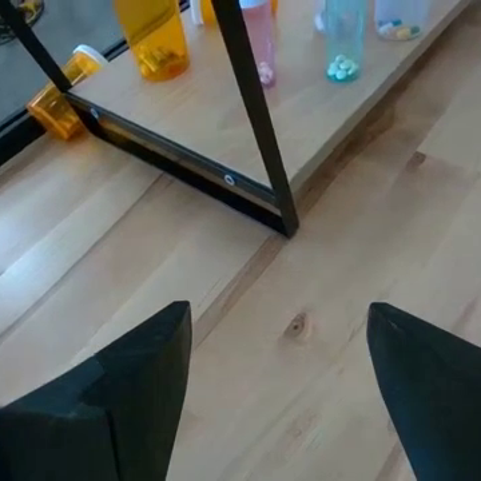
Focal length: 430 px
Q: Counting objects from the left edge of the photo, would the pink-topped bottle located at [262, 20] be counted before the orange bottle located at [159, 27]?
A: no
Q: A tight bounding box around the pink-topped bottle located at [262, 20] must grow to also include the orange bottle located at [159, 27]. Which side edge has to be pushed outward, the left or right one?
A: left
